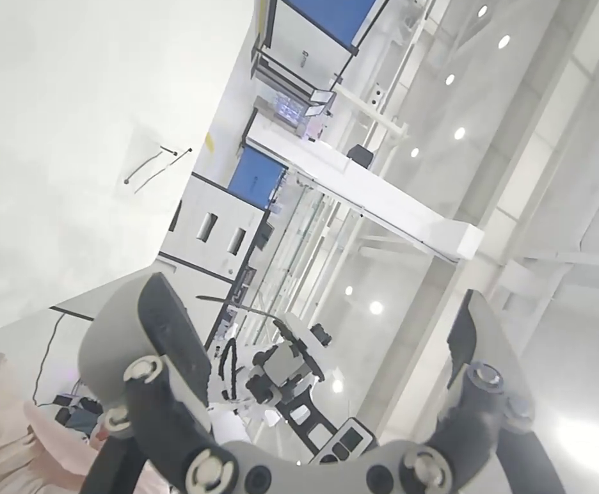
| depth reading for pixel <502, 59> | 4.19 m |
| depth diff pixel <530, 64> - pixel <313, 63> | 0.58 m |
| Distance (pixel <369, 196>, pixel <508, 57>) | 2.90 m |
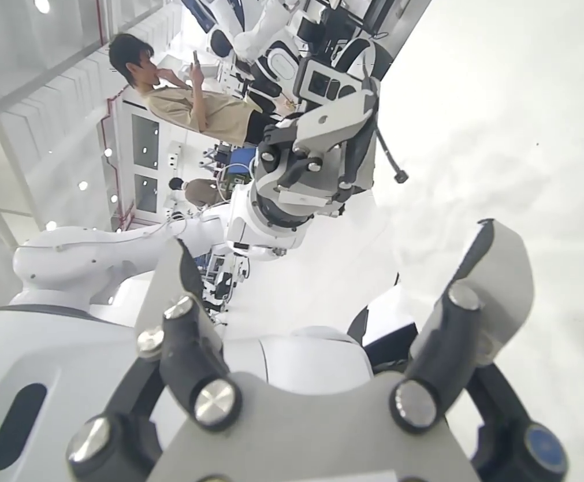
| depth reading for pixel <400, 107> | 0.39 m |
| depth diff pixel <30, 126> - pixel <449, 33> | 3.73 m |
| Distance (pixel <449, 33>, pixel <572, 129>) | 0.24 m |
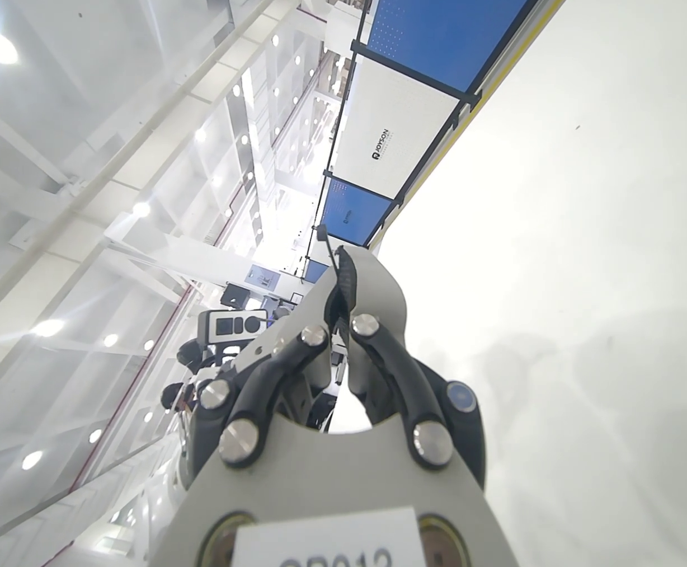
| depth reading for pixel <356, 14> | 5.53 m |
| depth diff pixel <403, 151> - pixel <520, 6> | 1.09 m |
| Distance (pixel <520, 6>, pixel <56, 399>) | 8.15 m |
